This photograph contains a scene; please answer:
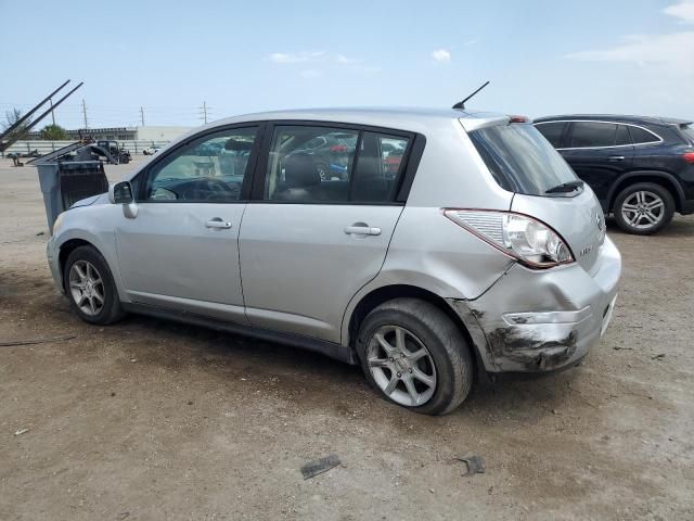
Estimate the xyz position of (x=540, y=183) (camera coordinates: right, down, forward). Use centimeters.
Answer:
(105, -41, 311)

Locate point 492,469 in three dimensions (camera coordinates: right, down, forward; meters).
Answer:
(0.70, 1.00, 2.77)

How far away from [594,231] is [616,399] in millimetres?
1021

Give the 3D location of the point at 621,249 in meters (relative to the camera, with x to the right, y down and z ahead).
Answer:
(3.65, -0.15, 7.64)

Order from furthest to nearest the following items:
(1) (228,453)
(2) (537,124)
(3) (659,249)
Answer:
(2) (537,124), (3) (659,249), (1) (228,453)

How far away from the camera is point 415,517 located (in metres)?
2.44

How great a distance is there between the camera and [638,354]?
160 inches

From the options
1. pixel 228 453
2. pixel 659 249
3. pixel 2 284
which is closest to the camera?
pixel 228 453

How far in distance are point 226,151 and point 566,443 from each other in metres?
2.75

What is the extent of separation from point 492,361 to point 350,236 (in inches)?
39.9

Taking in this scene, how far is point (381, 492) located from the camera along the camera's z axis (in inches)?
102

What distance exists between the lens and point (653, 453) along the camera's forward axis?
286 centimetres

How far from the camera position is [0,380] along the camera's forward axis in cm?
381

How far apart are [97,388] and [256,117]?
2020 mm

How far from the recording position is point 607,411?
3281mm

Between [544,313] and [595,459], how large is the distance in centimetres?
76

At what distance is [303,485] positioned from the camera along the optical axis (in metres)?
2.65

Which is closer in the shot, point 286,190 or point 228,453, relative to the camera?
point 228,453

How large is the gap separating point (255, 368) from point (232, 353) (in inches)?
13.8

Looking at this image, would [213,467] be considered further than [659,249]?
No

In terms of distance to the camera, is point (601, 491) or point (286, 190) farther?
point (286, 190)

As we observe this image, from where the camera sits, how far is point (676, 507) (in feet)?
8.04

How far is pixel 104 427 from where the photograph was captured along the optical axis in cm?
318
